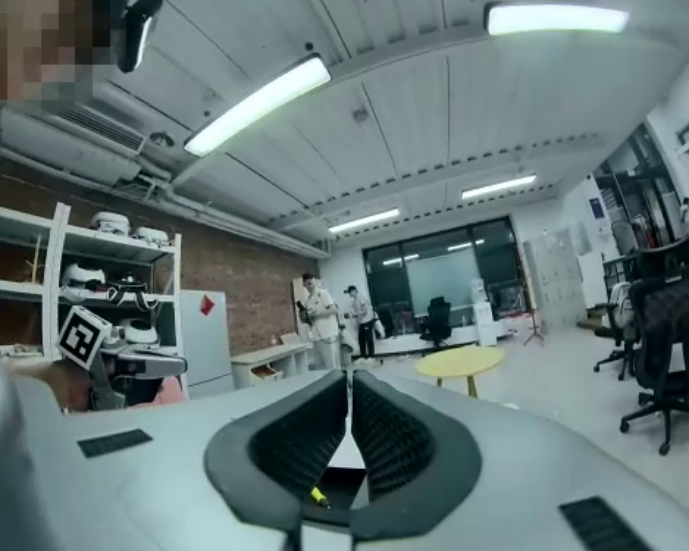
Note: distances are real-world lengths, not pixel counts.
Question: Work out how far point (448, 127) is from point (269, 163).
Answer: ~2.12m

Question: Is point (448, 127) nearer to the point the photo was taken from than point (350, 68)?
Answer: No

Question: Could you estimate how far point (556, 310) is from the camera?
Answer: ~3.22m

